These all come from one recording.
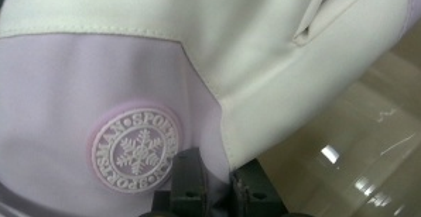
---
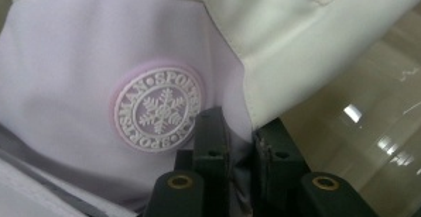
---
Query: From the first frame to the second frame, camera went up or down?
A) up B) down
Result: B)
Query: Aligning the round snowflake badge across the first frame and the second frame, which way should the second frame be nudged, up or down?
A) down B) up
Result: A)
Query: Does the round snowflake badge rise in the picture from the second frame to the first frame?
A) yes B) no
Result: B)
